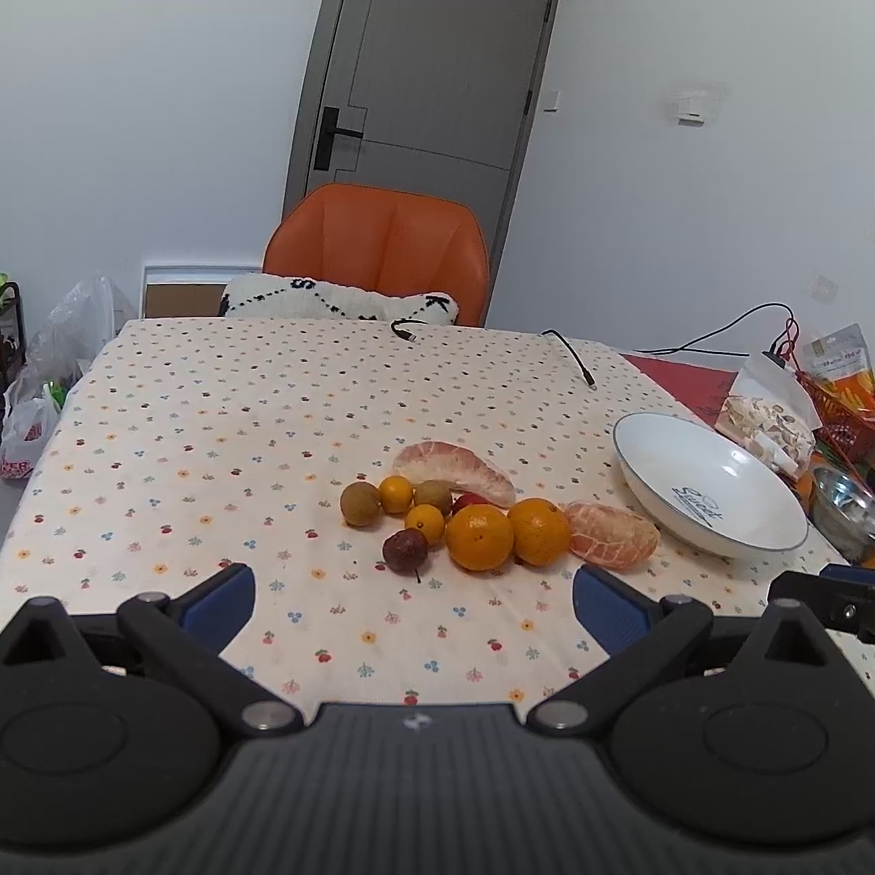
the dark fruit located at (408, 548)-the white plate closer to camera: dark fruit
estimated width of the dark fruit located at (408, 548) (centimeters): 2.5
